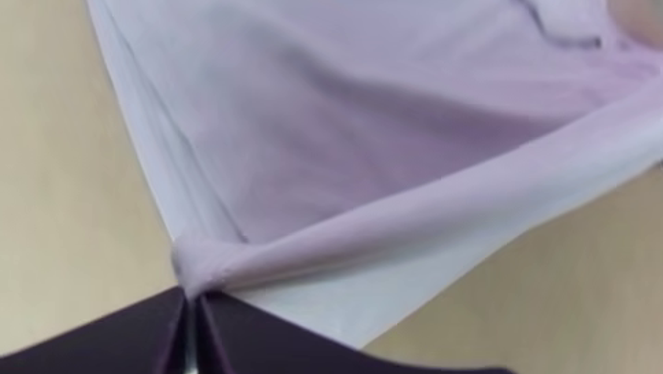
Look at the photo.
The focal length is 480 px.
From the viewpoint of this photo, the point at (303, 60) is 12.0 inches away.
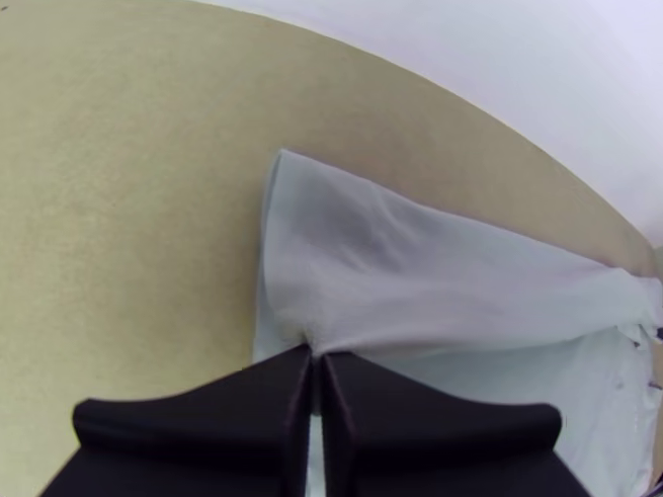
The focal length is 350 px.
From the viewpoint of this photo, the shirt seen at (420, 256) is 8.1 inches away.
